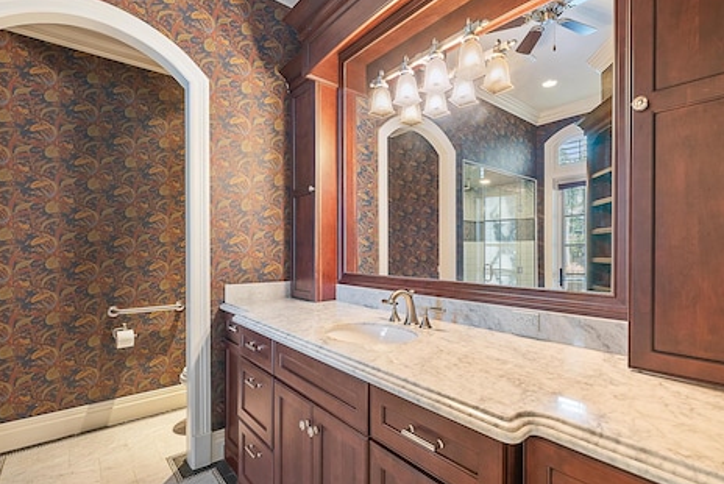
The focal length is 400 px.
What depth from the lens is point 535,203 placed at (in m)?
1.50

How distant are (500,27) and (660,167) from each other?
40.3 inches

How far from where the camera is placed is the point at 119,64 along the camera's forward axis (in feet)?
9.88

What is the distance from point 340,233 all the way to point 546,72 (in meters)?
1.40

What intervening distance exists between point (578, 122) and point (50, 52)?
125 inches

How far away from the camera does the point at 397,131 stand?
7.28 ft

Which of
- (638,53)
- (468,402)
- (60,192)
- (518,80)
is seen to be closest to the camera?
(468,402)

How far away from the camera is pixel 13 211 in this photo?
2616 mm

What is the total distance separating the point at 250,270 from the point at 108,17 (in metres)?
1.45

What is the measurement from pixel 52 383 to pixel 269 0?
2828 millimetres

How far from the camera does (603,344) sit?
3.94 ft

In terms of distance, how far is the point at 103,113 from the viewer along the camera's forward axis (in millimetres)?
2940

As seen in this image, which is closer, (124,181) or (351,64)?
(351,64)

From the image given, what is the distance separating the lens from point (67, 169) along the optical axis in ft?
9.19

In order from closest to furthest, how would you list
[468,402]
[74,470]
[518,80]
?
[468,402] → [518,80] → [74,470]

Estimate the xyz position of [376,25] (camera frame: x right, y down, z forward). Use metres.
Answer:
(0.09, -1.13, 2.14)

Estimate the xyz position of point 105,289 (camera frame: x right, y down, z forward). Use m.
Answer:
(-1.79, 0.34, 2.93)

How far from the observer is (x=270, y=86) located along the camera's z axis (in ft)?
8.57

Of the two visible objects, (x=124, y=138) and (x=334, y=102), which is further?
(x=124, y=138)

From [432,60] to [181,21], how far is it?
56.0 inches

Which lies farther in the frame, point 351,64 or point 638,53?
point 351,64

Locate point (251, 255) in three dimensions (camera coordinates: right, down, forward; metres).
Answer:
(-0.66, 0.09, 2.51)

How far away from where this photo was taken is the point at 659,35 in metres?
0.98
